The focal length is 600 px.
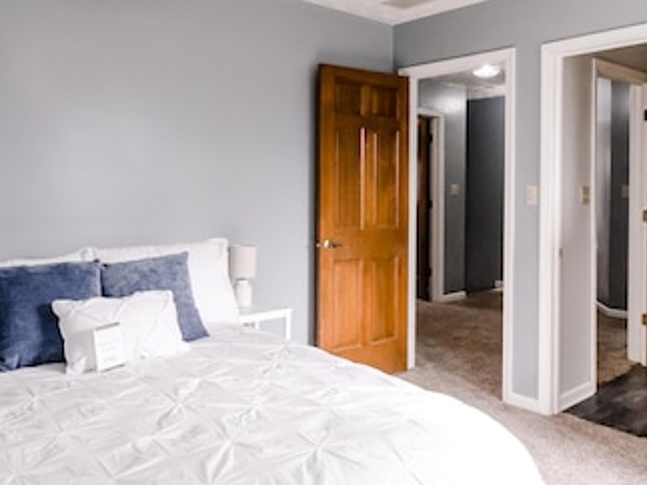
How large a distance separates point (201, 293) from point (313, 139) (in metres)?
1.46

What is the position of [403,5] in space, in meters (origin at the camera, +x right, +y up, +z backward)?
(0.52, 1.57, -3.82)

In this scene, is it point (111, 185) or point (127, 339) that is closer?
point (127, 339)

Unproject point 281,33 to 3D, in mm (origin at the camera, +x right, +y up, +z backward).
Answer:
(-270, 1337, -3699)

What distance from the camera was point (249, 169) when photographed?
363cm

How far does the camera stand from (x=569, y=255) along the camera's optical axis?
381 centimetres

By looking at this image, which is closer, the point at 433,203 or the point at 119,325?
the point at 119,325

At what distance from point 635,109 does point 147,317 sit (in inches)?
159

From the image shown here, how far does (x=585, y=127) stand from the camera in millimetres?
3813

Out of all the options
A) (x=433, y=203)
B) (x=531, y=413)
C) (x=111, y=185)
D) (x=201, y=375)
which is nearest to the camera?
(x=201, y=375)

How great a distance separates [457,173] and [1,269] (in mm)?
5774

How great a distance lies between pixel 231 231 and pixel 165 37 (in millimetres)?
1173

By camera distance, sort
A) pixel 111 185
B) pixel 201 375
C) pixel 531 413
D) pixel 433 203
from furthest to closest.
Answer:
pixel 433 203, pixel 531 413, pixel 111 185, pixel 201 375

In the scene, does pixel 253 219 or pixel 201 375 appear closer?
pixel 201 375

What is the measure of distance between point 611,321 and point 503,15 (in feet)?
12.0

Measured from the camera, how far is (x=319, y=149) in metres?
3.81

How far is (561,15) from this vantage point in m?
3.36

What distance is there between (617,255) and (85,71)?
5.44m

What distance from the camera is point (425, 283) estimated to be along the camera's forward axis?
23.5 ft

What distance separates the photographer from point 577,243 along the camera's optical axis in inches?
153

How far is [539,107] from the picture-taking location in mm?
3519

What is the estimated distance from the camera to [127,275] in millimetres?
2575

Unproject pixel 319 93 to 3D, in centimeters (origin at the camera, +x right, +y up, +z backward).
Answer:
(-3, 98, -382)
